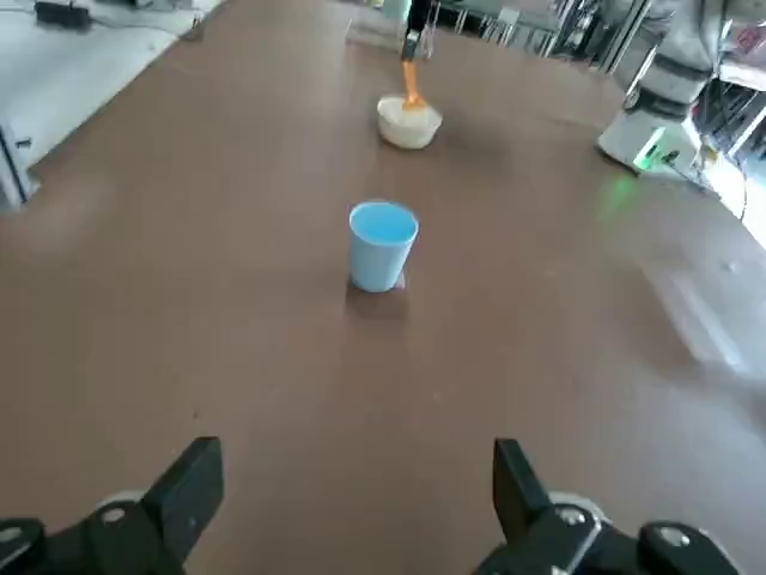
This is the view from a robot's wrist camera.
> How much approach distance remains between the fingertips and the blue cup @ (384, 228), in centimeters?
39.9 centimeters
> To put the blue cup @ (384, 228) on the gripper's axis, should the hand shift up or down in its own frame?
up
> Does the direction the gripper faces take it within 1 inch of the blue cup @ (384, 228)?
nope
